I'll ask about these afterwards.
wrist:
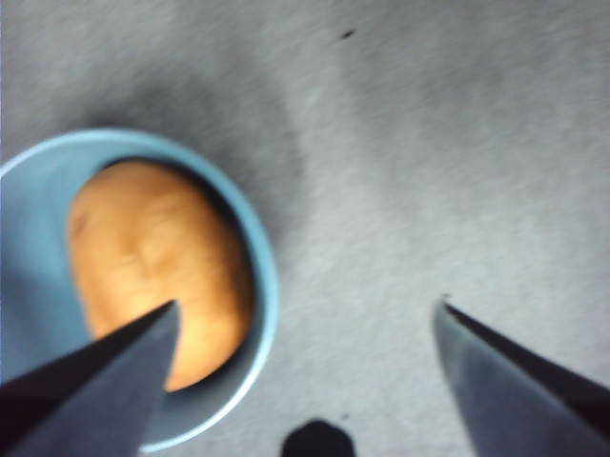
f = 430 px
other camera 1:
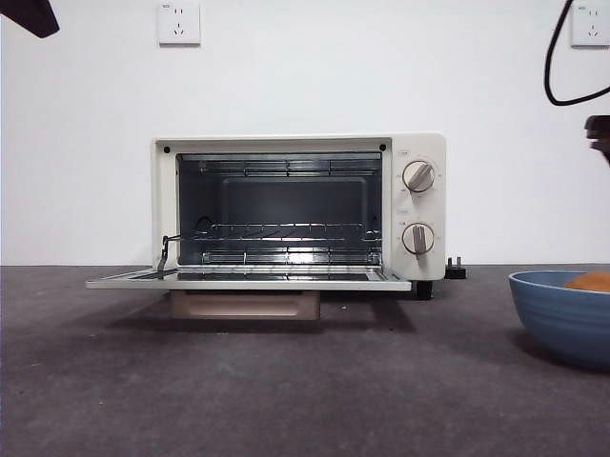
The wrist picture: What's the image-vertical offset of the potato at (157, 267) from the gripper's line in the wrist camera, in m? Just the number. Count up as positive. 0.003
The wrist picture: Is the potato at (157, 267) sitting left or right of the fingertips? left
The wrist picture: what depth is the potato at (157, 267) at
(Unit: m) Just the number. 0.155
